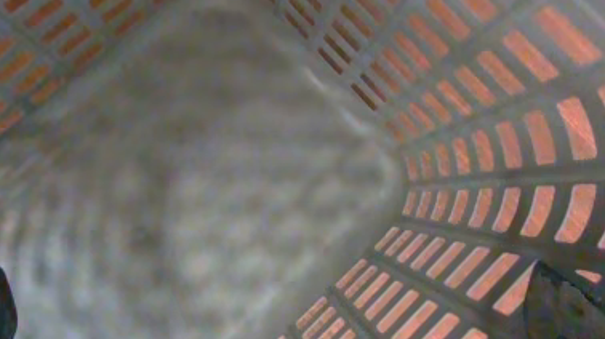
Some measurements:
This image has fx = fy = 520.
gripper tip distance to the grey basket at x=391, y=53: 220 mm
